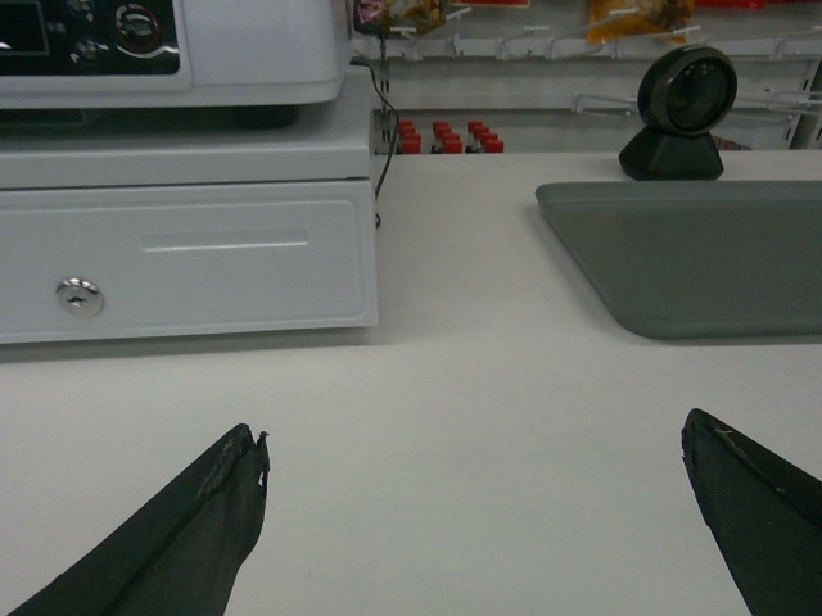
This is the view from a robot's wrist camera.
Should the end effector go left or right so it's aligned with the round keyhole lock at 78,295? Reply in plain English. Left!
How far is the round keyhole lock at 78,295 from me, looking through this camera? Answer in mm. Reply in plain English. Roughly 249mm.
